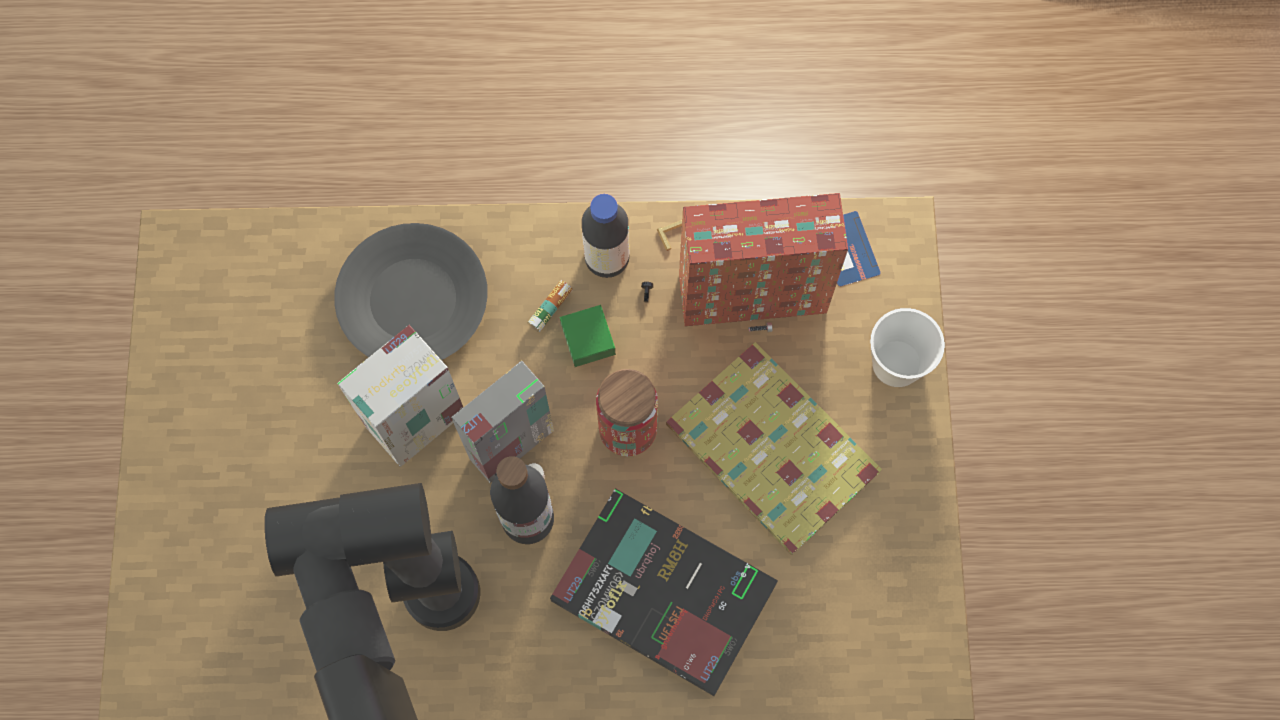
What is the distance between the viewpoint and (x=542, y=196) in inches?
109.50

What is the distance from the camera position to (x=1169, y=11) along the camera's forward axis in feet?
9.476

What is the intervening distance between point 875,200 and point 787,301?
0.198 metres

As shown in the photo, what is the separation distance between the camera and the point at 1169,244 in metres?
2.751

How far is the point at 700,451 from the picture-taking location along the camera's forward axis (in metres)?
1.804

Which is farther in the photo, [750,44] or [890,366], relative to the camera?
[750,44]

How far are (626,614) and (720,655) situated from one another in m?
0.112

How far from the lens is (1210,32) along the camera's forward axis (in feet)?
9.433

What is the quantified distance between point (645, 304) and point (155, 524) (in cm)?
61.6

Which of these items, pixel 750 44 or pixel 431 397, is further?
pixel 750 44

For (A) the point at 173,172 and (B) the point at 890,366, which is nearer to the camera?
(B) the point at 890,366

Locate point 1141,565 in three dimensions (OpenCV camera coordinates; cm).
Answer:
(82.0, 33.6, 258.3)

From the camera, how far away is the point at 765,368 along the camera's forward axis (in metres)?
1.834

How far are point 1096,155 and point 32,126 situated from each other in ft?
6.224

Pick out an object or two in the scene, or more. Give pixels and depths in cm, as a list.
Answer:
- box (504, 420): 164.7 cm
- cup (905, 346): 185.1 cm

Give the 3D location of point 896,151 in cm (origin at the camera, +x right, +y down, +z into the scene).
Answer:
(45.6, -37.0, 280.6)

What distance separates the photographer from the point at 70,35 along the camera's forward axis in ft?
9.446

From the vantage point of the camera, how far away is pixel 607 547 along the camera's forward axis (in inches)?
69.31
